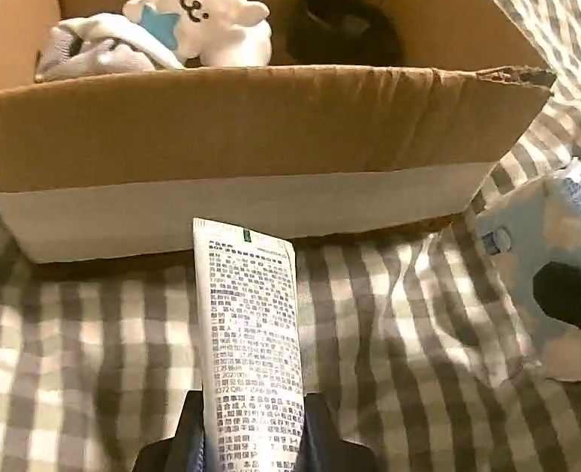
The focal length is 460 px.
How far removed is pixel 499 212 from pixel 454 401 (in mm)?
78

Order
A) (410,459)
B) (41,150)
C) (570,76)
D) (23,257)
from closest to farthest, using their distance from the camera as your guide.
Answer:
(41,150) < (410,459) < (23,257) < (570,76)

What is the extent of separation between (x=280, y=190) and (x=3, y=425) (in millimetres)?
127

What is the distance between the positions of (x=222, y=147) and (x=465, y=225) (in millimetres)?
154

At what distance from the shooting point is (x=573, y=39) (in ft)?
1.073

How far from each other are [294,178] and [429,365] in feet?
0.324

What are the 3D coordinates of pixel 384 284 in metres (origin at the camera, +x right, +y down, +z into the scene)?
(0.044, 0.022, 0.210)

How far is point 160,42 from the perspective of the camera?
8.80 inches

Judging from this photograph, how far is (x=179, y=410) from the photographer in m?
0.159

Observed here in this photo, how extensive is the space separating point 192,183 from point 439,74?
90 mm

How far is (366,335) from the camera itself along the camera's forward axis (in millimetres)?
194

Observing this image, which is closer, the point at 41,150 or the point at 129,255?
the point at 41,150

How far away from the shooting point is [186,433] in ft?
0.306

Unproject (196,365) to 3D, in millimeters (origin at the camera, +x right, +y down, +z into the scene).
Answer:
(-36, 50, 171)

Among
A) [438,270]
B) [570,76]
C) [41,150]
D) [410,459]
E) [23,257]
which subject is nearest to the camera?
[41,150]

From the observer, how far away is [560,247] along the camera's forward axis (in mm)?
134

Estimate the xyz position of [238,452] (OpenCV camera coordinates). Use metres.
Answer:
(-0.011, 0.047, 0.093)

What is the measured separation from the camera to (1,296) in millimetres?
163

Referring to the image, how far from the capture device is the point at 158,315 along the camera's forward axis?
0.590ft

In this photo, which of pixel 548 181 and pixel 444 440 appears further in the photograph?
pixel 444 440

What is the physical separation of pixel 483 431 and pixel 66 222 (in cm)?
18.1

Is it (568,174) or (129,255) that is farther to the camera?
(129,255)

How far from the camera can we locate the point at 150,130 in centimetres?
13.0
